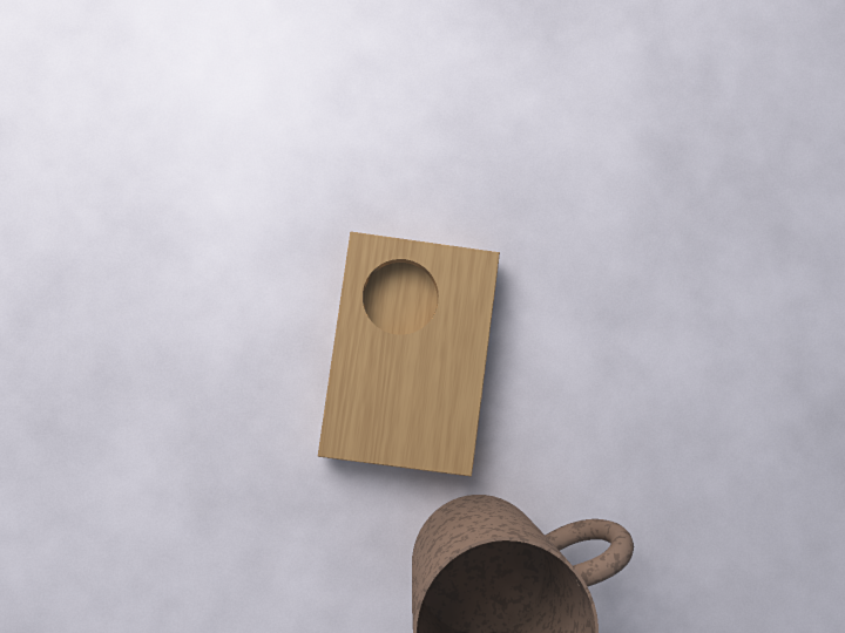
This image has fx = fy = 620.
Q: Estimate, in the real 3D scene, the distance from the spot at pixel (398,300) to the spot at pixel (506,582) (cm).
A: 16.2
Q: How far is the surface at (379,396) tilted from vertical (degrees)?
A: 90
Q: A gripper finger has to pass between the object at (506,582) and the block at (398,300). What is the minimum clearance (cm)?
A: 1.3
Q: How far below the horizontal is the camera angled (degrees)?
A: 85
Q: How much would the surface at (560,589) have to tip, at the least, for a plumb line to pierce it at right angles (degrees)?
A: 89
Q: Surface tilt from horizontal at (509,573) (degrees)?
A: 0
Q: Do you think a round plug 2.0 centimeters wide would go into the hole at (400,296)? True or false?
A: True.
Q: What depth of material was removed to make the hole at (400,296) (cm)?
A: 1.1
